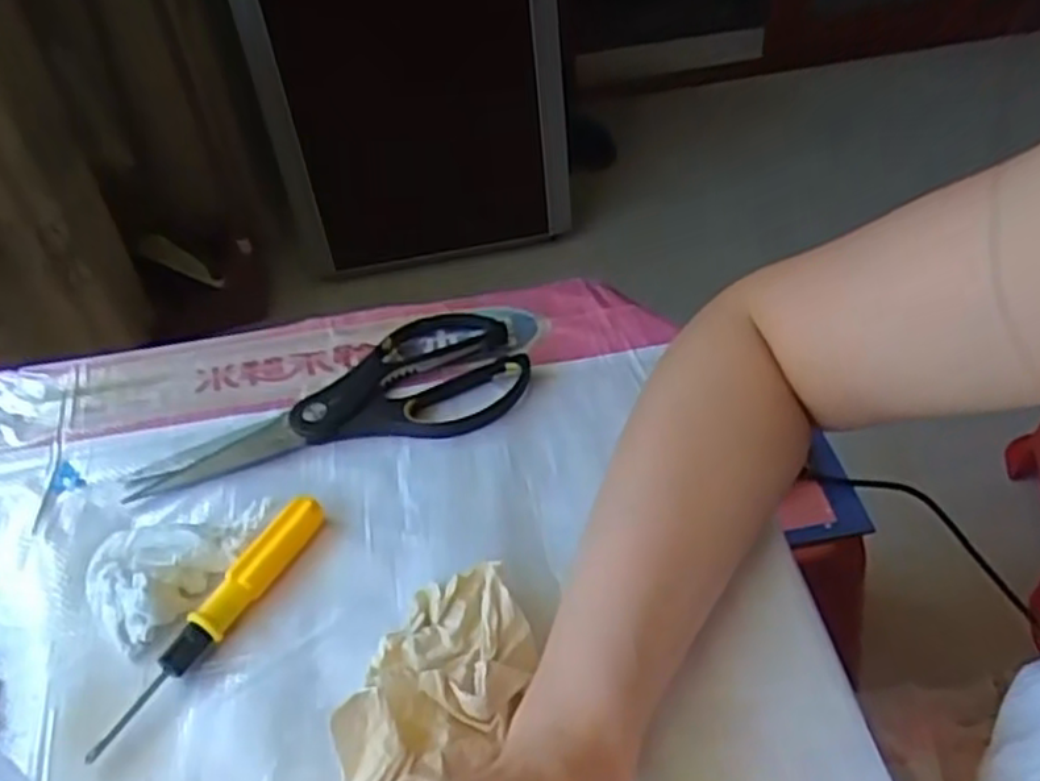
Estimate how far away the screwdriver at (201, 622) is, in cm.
40.6
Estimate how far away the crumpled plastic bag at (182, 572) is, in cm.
42.3
